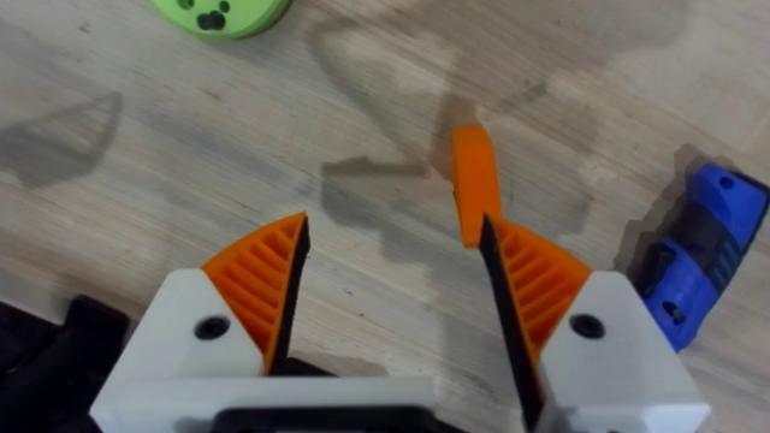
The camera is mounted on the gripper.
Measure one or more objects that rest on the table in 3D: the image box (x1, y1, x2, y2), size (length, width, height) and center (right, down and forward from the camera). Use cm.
- orange block: [452, 126, 502, 248]; [4.2, 2.2, 9.0]; [4.8, -2.4, 24.8] cm

